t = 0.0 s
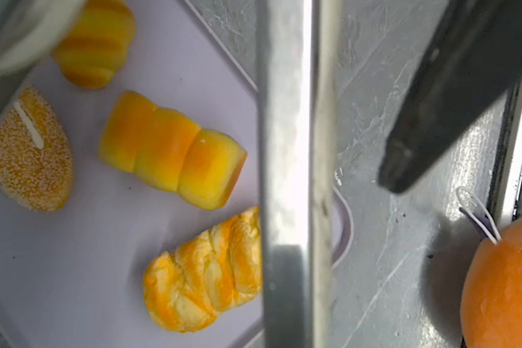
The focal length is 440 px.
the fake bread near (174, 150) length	9.5 centimetres.
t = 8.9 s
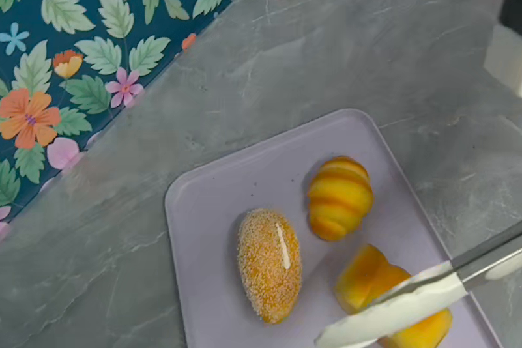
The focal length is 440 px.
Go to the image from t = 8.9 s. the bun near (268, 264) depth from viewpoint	41.3 centimetres.
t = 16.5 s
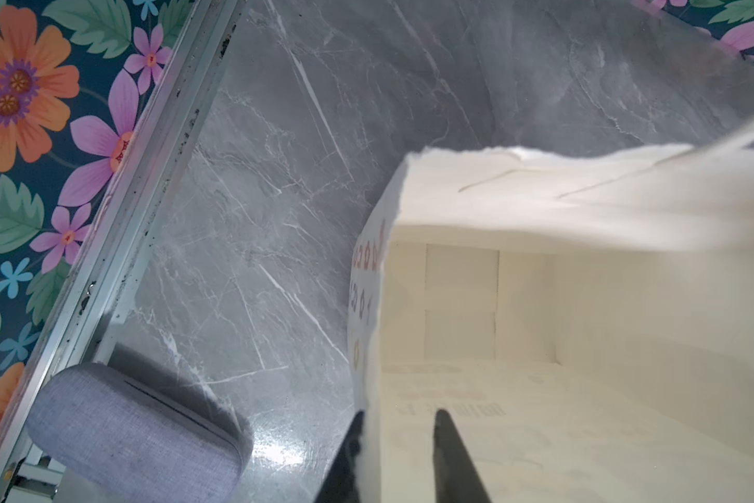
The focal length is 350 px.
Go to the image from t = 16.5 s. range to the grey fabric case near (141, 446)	25.9 centimetres.
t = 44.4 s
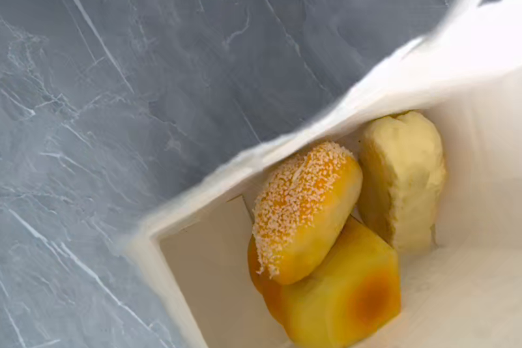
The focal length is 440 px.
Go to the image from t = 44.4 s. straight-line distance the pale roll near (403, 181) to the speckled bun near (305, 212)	7.2 centimetres.
